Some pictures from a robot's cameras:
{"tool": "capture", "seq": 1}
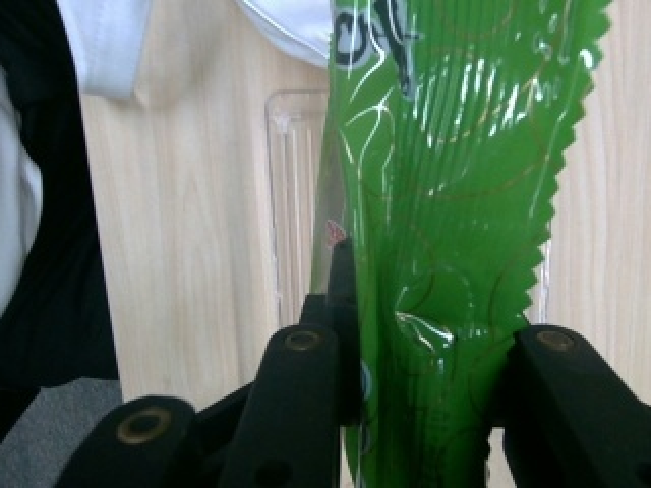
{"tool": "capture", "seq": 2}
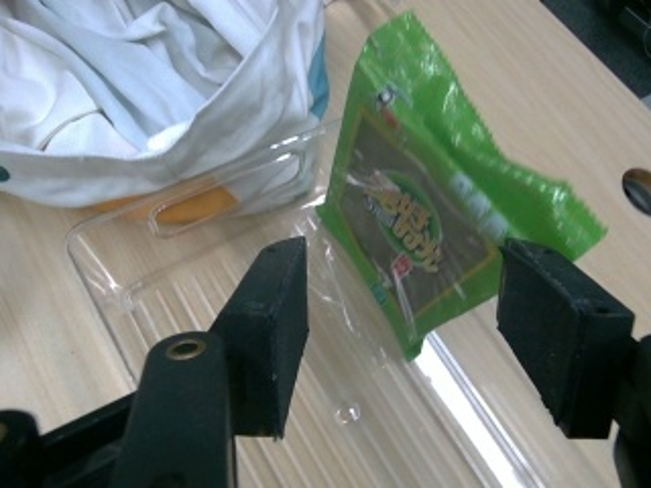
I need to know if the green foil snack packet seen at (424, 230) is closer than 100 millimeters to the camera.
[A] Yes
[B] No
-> B
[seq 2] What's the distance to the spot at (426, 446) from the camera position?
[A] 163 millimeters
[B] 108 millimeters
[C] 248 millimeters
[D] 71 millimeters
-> C
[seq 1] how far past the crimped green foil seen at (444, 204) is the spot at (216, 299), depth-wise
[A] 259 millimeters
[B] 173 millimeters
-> A
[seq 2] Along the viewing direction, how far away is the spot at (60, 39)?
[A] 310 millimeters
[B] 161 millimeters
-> A
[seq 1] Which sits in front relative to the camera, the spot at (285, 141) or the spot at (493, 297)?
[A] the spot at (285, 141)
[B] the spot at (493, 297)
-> B
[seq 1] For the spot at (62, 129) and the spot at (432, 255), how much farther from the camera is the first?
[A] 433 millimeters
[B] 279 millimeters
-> B
